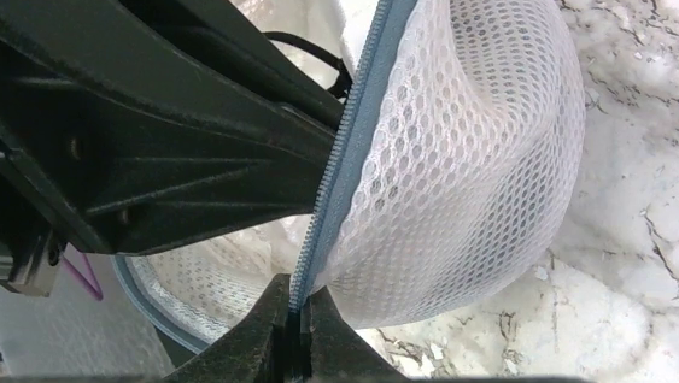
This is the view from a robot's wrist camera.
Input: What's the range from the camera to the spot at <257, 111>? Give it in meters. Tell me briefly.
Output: That's 0.115 metres.
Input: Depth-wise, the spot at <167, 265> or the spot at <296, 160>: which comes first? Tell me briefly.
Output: Should be the spot at <296, 160>.
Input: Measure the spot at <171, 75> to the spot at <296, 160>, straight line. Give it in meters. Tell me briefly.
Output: My estimate is 0.041 metres.
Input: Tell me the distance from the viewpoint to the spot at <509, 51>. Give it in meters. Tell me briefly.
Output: Estimated at 0.142 metres.
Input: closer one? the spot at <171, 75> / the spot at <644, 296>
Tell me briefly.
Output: The nearer one is the spot at <171, 75>.
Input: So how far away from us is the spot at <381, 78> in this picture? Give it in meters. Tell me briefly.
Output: It's 0.111 metres away.
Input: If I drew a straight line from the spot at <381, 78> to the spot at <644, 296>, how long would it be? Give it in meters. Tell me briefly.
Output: 0.152 metres or so.
